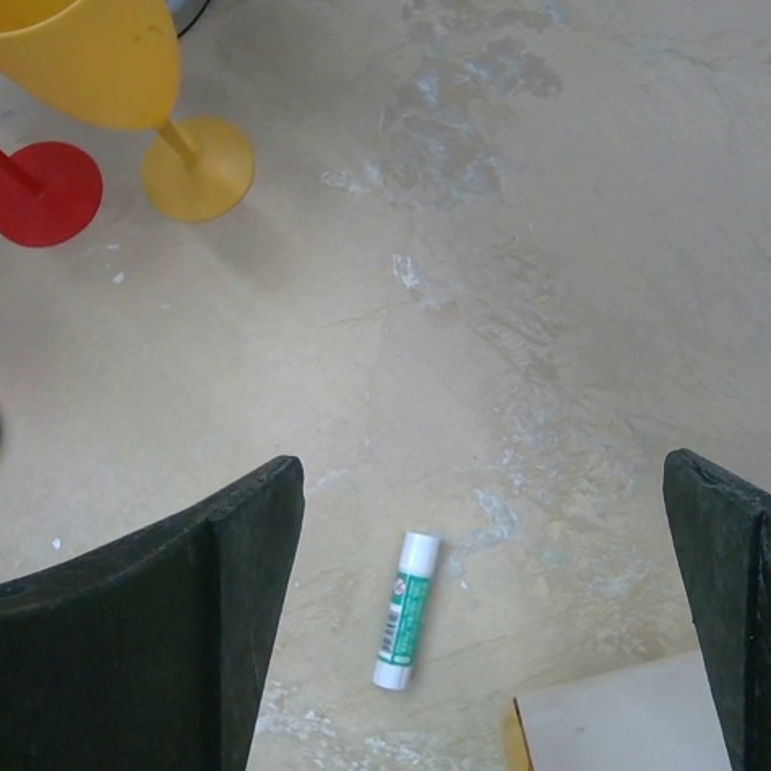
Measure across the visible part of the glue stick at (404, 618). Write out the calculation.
Real size ≈ 8.2 cm
Opposite edges: (389, 688), (424, 535)
Size in pixels = √((424 − 389)² + (688 − 535)²) = 157 px
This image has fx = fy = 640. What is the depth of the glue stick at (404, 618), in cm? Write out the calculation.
Distance = focal length × real size ÷ size in pixels = 640 × 8.2 ÷ 157 = 33.4 cm
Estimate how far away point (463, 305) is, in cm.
39.5
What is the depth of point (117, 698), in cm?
7.5
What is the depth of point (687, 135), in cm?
41.7
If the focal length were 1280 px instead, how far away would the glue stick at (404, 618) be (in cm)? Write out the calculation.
Distance = focal length × real size ÷ size in pixels = 1280 × 8.2 ÷ 157 = 66.9 cm
